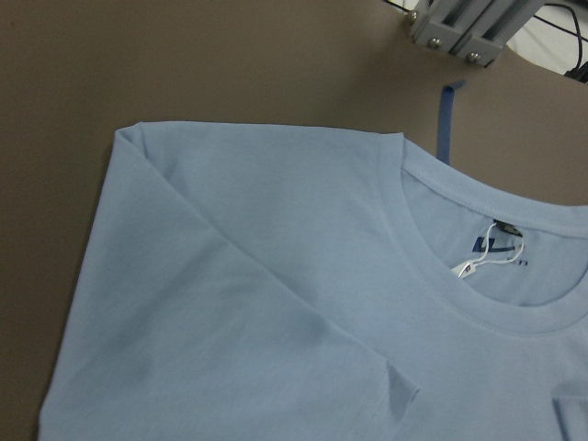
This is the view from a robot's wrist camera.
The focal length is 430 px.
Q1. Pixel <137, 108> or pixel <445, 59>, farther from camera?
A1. pixel <445, 59>

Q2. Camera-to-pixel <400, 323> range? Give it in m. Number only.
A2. 0.243

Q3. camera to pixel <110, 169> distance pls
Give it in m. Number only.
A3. 0.229

